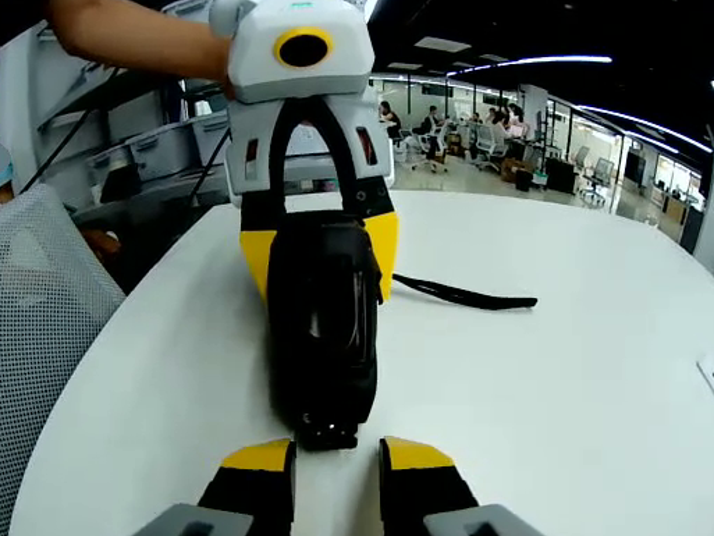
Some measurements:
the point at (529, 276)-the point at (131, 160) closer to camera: The point at (529, 276).
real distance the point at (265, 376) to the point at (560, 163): 5111 millimeters.
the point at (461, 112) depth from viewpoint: 5140 millimeters.
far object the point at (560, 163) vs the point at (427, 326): The point at (560, 163).
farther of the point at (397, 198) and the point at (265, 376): The point at (397, 198).
